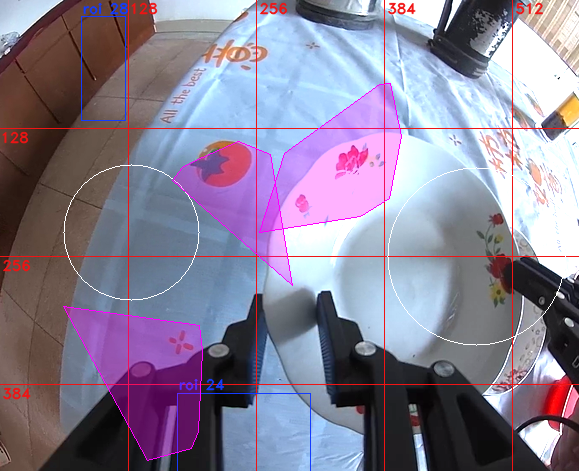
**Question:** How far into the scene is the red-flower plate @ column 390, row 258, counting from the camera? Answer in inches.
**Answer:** About 6.0in from the camera.

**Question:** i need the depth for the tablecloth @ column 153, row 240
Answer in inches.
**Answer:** It's 8.2in away.

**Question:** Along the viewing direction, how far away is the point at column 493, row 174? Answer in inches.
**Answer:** I'd estimate 10.7in.

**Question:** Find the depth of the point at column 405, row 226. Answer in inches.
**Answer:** Its depth is about 6.2in.

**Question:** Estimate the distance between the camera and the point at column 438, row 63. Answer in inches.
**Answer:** Depth: 13.8in.

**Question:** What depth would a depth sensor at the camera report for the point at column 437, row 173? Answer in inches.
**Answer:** I'd say 6.0in.

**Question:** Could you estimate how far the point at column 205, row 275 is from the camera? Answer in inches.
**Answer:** 8.1in or so.

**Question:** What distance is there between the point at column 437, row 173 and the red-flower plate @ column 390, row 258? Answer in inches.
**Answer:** About 2.7in apart.

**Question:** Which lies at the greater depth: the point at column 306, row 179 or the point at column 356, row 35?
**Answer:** the point at column 356, row 35

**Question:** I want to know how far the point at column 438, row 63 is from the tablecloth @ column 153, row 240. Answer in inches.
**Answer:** Just about 21.3in.

